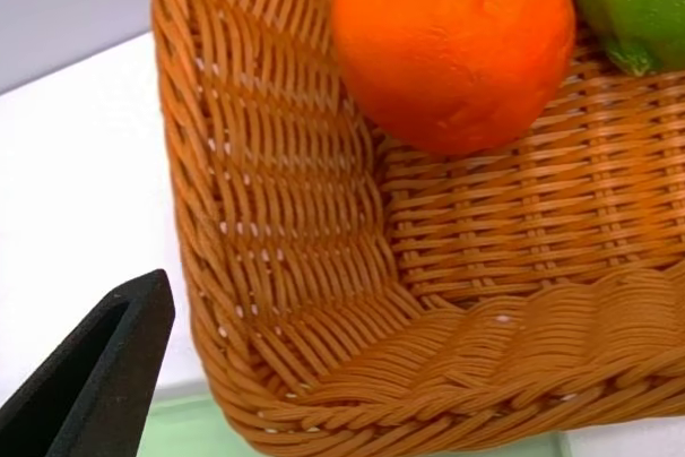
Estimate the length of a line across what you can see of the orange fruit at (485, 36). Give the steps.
Physical size ≈ 6.8 cm
Edges: (334, 36), (574, 36)
Size in the image = 574 - 334 = 240 px
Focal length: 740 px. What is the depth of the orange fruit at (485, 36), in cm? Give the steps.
Depth = focal length * physical size / size in the image = 740 * 6.8 / 240 = 21.0 cm
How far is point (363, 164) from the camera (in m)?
0.268
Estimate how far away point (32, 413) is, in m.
0.087
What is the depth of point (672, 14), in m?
0.194
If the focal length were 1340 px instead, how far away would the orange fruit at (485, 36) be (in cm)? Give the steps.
Depth = focal length * physical size / size in the image = 1340 * 6.8 / 240 = 38.0 cm
